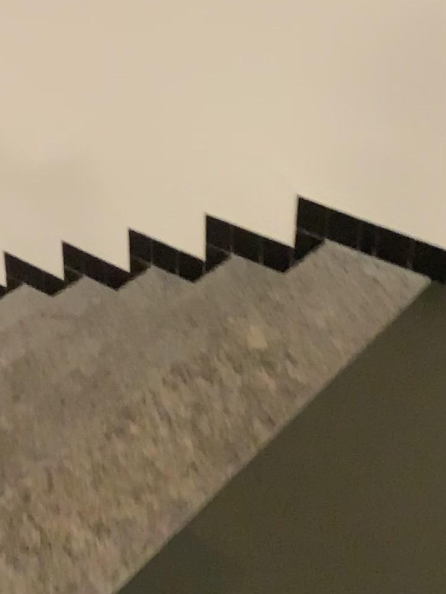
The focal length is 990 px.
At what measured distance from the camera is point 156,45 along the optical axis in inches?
104

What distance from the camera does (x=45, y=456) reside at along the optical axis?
1.98 m

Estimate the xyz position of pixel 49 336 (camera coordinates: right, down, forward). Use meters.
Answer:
(-0.48, 0.11, 2.79)

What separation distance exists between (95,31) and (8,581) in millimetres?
1618

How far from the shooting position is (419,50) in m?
2.15

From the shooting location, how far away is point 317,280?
2.42 meters

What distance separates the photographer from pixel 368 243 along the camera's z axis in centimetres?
252

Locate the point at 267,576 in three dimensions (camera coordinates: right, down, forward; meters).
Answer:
(0.07, 0.46, 1.68)

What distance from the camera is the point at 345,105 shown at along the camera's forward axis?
7.70 ft

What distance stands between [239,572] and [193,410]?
406 mm

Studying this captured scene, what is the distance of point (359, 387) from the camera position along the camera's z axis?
207 centimetres

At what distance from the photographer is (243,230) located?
2753mm

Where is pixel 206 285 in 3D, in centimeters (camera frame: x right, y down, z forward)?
(-4, -3, 254)

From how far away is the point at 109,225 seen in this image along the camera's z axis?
3103mm
